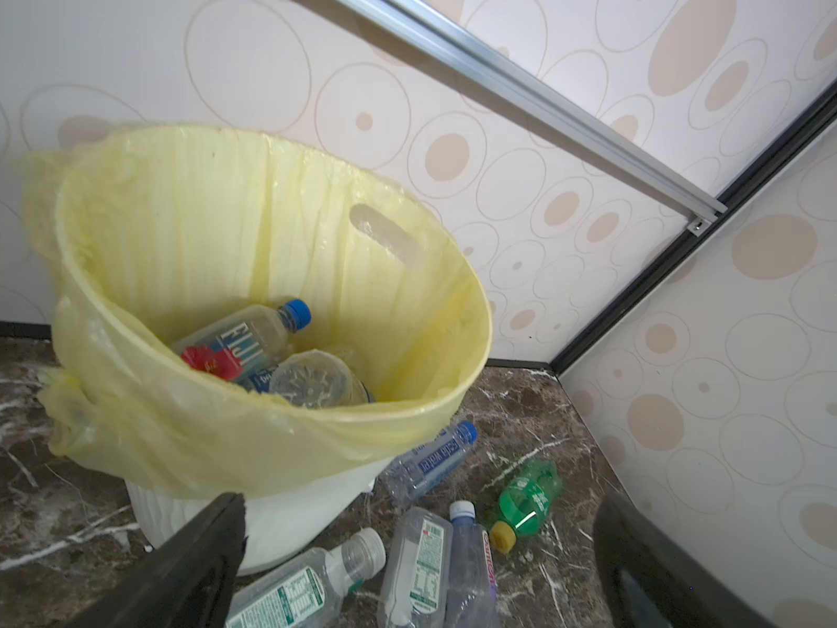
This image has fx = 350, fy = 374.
**If a finger tracing straight across the picture must touch the green bottle at x=533, y=489 before the blue cap at x=295, y=315, does it start from the left or right? Answer in JSON.**
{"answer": "right"}

**A box must be placed so both the green bottle at x=533, y=489 and the blue cap at x=295, y=315 are to its left in the image. Which one should it sit just beside, the blue cap at x=295, y=315 or the green bottle at x=533, y=489? Answer in JSON.**
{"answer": "the green bottle"}

